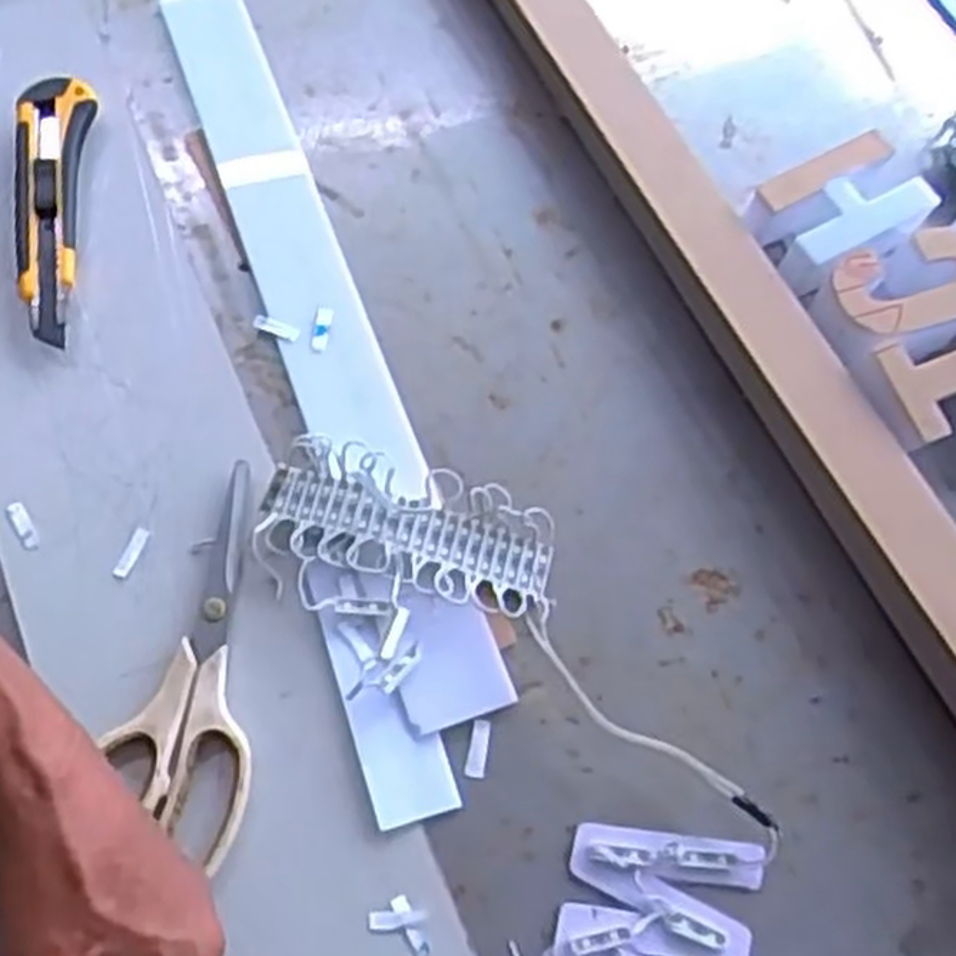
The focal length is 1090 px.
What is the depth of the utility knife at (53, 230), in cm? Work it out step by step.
Opposite edges: (74, 77), (39, 342)
Real size across the line of sight ≈ 14.5 cm
Size in the image = sqrt((74 - 39)^2 + (342 - 77)^2) = 267 px
Depth = focal length * real size / size in the image = 1090 * 14.5 / 267 = 59.2 cm
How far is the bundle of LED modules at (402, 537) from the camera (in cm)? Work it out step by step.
Opposite edges: (258, 513), (552, 566)
Real size across the line of sight ≈ 14.3 cm
Size in the image = sqrt((552 - 258)^2 + (566 - 513)^2) = 299 px
Depth = focal length * real size / size in the image = 1090 * 14.3 / 299 = 52.1 cm
